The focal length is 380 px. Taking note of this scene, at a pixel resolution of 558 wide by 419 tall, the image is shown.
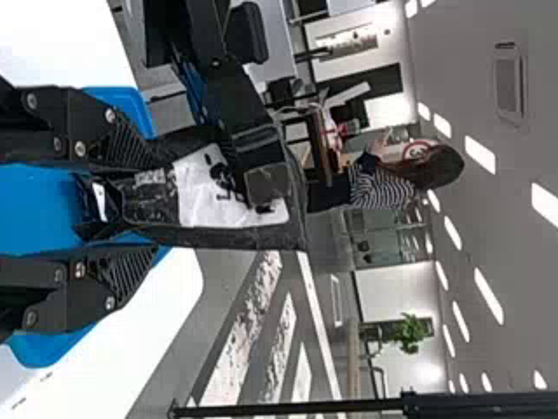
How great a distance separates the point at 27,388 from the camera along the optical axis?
38.9cm

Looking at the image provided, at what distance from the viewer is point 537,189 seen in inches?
134.41

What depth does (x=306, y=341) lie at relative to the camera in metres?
4.799

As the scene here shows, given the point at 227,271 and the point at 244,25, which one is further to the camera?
the point at 227,271

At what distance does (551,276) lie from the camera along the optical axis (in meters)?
3.488

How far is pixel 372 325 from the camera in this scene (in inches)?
256.88

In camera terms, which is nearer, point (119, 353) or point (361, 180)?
point (119, 353)

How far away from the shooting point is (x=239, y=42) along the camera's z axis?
1374 mm

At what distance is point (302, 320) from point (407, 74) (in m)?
4.231

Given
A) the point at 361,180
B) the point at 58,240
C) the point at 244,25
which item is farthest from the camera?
the point at 361,180

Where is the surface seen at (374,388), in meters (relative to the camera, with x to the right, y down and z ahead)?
(1.616, 3.045, 6.445)

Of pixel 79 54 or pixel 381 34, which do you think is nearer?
pixel 79 54

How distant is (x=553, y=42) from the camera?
2.980 metres

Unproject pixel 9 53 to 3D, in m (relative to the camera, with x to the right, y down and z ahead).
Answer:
(-0.310, -0.180, 0.428)

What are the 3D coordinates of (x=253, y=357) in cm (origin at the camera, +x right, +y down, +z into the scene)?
(-20.7, 119.9, 308.0)

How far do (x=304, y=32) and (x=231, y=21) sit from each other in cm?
575.8

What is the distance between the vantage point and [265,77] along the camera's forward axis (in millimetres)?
1537

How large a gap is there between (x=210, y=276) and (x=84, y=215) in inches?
85.43

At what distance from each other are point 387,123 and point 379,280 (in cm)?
268.7

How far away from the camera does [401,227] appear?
21.491ft

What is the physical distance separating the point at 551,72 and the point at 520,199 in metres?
1.286

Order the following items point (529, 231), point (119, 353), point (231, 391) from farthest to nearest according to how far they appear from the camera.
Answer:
1. point (529, 231)
2. point (231, 391)
3. point (119, 353)

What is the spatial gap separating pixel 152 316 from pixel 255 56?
3.490 ft
